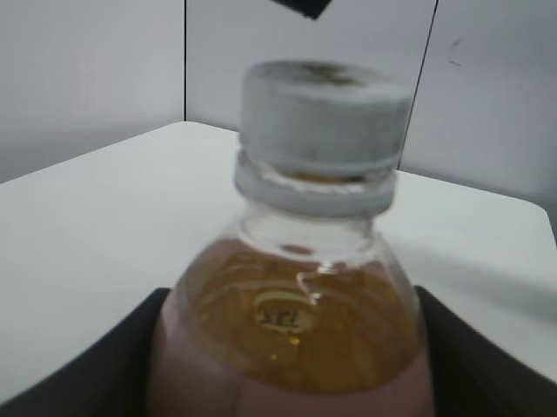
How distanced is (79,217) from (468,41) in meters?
0.487

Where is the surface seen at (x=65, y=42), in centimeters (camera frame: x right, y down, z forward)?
(-27.1, -19.4, 55.0)

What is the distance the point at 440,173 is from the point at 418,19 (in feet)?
0.674

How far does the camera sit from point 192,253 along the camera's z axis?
38.6 cm

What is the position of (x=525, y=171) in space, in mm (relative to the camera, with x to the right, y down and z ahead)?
(316, -29, 554)

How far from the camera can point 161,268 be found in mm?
362

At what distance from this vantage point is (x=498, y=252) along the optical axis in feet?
1.393

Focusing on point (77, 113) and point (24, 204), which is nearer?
point (24, 204)

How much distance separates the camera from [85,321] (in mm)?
298

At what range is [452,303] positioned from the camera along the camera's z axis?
1.132ft

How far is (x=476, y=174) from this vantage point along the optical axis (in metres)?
0.580

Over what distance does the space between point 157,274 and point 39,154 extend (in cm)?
32.6

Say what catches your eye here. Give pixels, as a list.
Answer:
- white cap (322,114)
- bottle (296,330)

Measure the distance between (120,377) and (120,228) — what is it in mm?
353

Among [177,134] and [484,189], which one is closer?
[484,189]

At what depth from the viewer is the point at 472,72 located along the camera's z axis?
1.763ft

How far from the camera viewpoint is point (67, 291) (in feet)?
1.063

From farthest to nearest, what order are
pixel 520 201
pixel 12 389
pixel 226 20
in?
pixel 226 20
pixel 520 201
pixel 12 389
